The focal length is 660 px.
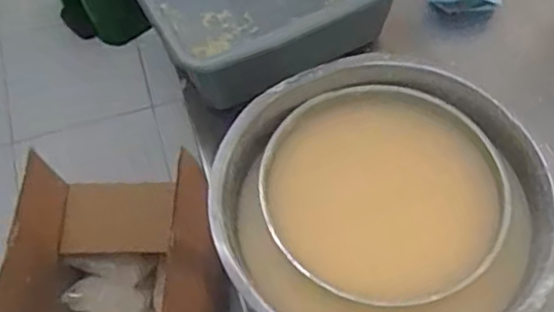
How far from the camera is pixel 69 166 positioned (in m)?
1.996

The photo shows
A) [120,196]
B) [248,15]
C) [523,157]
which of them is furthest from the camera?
[120,196]

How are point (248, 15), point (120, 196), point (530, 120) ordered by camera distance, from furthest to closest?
point (120, 196), point (248, 15), point (530, 120)

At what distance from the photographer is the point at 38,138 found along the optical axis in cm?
193.6

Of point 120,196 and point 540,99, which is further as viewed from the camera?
point 120,196

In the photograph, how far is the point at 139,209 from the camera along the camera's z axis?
1303 mm

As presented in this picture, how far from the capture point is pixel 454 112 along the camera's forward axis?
2.570 feet

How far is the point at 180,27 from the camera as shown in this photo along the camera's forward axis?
101.2 cm

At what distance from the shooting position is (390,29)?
1.032 meters

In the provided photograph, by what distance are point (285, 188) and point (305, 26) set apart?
0.200 m

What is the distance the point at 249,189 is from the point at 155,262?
63.2 cm

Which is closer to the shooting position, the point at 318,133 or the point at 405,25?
the point at 318,133

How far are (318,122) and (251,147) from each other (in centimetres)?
8.9

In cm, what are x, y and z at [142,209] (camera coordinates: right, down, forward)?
(-26.0, 10.3, 130.2)

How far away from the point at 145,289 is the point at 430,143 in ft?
2.596

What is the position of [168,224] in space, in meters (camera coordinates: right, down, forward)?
(-0.210, 0.134, 1.305)

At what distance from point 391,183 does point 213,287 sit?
0.661 meters

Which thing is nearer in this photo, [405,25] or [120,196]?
[405,25]

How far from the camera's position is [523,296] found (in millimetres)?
650

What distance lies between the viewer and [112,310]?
1305mm

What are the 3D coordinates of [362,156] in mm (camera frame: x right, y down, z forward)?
(104, 1, 799)

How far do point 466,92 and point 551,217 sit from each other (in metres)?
0.181

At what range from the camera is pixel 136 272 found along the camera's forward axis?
1354 mm
